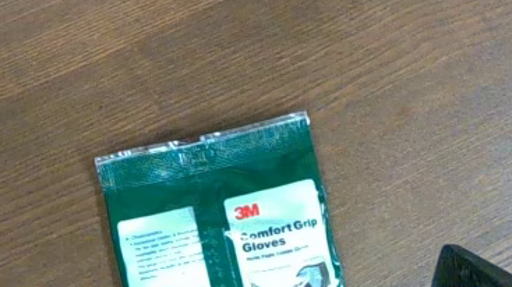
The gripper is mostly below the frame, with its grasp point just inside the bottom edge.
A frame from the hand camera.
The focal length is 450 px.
How much more must the gripper move forward for its fingers to be level with the packet at (216, 198)? Reply in plain English. Answer: 16.8 centimeters more.
Check whether the end effector's approach axis comes within 4.8 centimeters of the packet at (216, 198). Write 1 for yes and 0 for no. Answer: 0
